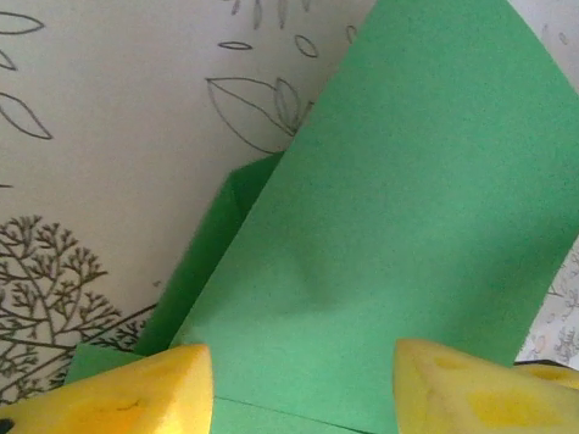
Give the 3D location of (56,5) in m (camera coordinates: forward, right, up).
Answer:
(0.077, -0.039, 0.035)

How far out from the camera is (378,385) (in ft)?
0.407

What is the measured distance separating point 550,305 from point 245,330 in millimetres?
185

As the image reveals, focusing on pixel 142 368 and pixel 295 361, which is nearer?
pixel 142 368

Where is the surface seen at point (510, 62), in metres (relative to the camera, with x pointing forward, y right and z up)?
(0.113, 0.054, 0.038)

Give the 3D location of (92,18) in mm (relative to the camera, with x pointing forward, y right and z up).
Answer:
(80, -34, 34)

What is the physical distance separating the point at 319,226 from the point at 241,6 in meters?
0.049

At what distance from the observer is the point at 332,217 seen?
10.4 cm

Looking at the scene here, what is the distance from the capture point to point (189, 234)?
0.335 feet

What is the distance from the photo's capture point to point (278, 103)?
0.108 meters

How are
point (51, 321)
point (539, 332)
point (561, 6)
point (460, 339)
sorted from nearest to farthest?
point (51, 321) < point (460, 339) < point (561, 6) < point (539, 332)

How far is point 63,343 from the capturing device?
0.300 ft

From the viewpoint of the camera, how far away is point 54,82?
3.13 inches

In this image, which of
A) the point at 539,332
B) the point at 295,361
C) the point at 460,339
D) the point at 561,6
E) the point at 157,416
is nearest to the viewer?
the point at 157,416

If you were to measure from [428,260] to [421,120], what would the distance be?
0.036 m

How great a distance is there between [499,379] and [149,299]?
67mm

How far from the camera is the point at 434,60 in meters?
0.103

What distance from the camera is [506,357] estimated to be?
0.471 feet

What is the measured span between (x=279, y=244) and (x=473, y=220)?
0.054 metres

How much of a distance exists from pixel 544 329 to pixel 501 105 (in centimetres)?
15.8

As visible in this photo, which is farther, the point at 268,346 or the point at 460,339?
the point at 460,339

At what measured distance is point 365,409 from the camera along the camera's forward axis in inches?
4.90

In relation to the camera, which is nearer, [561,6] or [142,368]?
[142,368]
